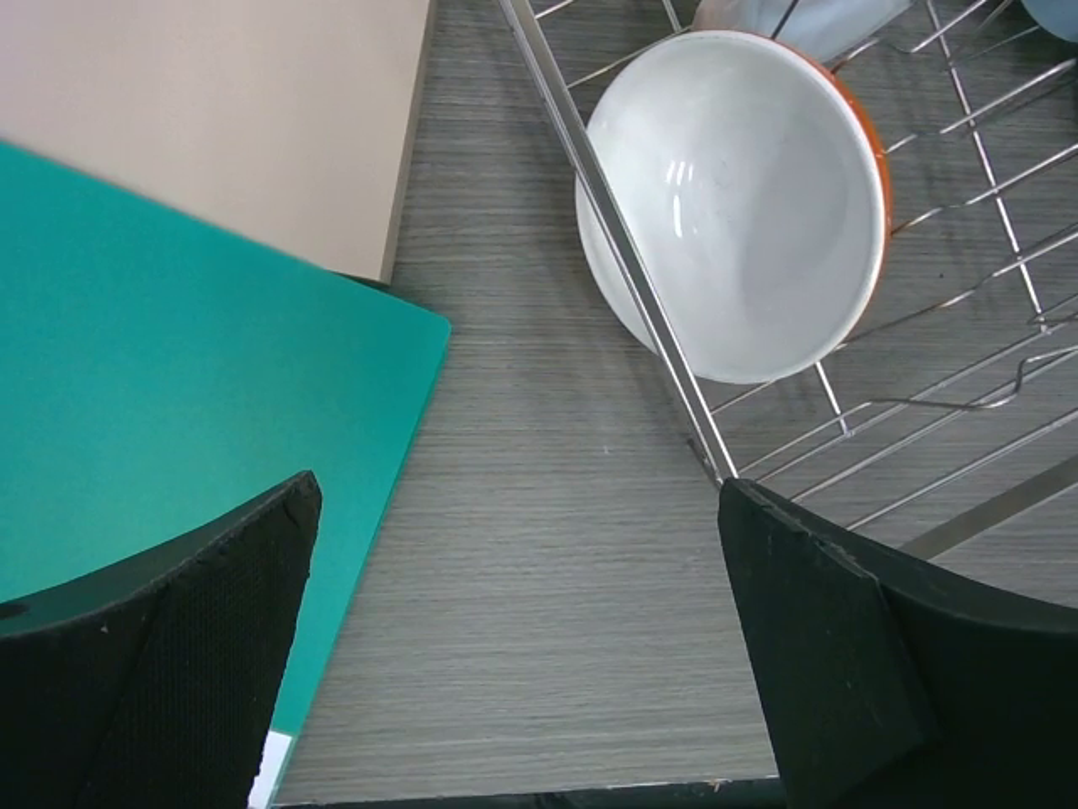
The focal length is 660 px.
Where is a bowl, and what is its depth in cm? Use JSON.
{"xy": [741, 203], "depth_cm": 22.5}
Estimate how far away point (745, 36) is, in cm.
18.5
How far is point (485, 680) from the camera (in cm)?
31.7
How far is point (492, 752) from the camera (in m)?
0.322
